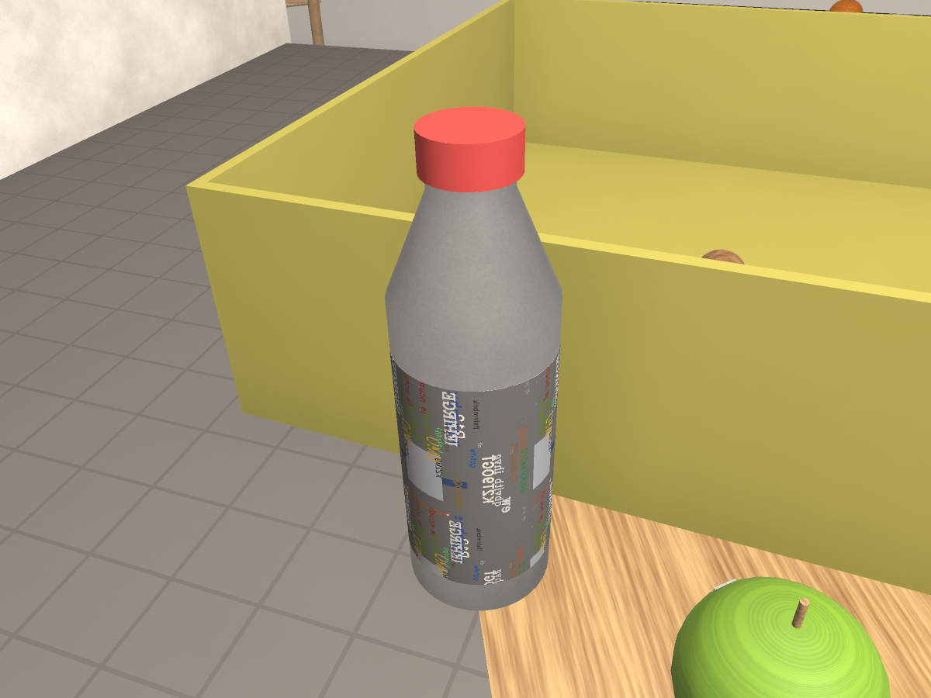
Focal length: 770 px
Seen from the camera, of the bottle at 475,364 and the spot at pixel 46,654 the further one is the spot at pixel 46,654.
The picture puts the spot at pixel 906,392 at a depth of 24.3cm.
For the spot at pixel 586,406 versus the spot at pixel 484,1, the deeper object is the spot at pixel 484,1.
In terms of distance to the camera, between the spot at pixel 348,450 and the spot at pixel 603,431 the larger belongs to the spot at pixel 348,450.
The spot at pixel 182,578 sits 29.9cm from the camera.
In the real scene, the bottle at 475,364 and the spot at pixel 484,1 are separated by 382.9cm, point to point.
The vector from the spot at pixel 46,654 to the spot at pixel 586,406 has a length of 21.6cm.
